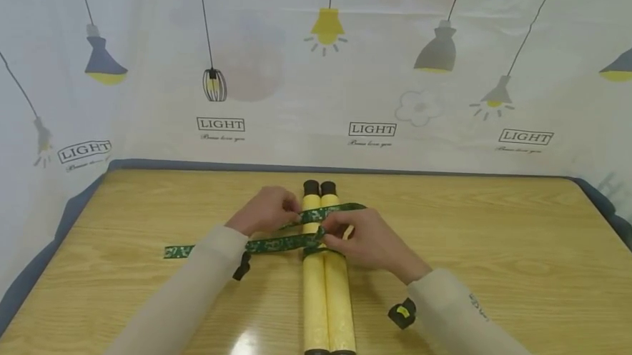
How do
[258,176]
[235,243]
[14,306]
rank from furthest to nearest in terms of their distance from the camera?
[258,176] → [14,306] → [235,243]

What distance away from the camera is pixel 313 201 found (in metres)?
0.67

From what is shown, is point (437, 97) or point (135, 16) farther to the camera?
point (437, 97)

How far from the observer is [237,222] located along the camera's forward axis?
0.51 metres

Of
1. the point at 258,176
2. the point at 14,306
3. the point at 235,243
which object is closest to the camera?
the point at 235,243

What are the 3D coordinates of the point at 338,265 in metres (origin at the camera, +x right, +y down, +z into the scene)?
(0.035, 0.155, 0.581)

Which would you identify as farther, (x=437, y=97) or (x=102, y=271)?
(x=437, y=97)

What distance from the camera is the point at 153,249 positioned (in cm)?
62.1

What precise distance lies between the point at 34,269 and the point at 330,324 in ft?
1.59

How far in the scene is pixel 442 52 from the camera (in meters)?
0.60

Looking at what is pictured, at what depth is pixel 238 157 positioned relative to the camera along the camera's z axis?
747mm

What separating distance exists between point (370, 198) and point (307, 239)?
19.7cm

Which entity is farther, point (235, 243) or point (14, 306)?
point (14, 306)

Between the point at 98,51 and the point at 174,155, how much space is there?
10.49 inches

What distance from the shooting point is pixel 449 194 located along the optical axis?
29.07 inches

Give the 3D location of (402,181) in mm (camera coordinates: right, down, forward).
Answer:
(181, 9, 765)

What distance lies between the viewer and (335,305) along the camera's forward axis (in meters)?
0.52

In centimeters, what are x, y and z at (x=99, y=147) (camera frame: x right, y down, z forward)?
(-40.1, -6.2, 64.2)

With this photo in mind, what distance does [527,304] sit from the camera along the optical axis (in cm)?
57.2

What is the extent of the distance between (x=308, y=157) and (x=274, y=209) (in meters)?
0.23

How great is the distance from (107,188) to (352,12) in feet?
1.96

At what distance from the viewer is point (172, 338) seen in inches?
15.30

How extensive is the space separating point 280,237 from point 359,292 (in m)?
0.17
